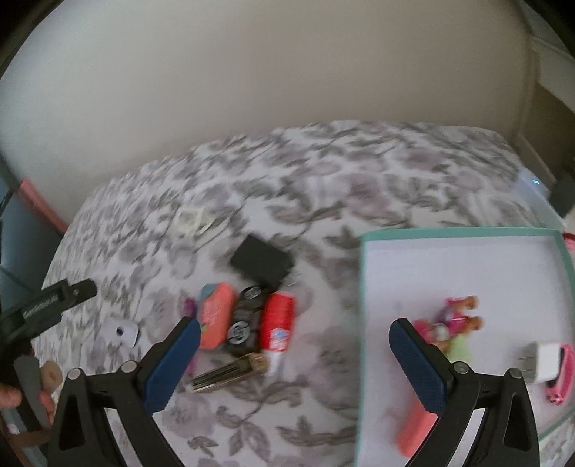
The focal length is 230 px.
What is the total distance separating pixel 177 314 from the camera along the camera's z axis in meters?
0.23

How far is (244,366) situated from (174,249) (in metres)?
0.21

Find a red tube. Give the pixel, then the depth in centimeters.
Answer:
[277,320], 18.3 centimeters

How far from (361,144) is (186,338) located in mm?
348

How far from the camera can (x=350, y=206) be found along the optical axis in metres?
0.26

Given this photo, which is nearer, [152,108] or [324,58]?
[324,58]

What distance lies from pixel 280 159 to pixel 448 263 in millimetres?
279

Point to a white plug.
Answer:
(544,363)

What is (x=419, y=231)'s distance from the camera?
0.19 metres

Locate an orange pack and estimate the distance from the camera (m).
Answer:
(214, 315), 0.198 m

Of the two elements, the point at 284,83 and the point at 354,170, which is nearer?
the point at 354,170

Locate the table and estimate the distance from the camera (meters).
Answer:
[326,168], 0.310 meters

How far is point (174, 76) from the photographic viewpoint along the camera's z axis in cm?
37.1

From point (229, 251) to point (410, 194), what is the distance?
0.755ft

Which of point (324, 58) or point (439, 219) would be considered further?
point (324, 58)

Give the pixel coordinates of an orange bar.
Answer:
(415, 431)

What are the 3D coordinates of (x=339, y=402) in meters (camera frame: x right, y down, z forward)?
(0.042, 0.136, 0.145)

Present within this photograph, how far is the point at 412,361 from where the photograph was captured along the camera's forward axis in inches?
2.84

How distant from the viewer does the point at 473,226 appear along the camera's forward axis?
0.665ft

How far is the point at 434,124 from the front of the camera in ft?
1.09

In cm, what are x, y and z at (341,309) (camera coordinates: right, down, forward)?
(4.9, 6.8, 19.4)

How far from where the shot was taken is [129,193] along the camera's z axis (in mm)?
465

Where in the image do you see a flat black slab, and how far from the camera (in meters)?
[260, 263], 0.215 meters
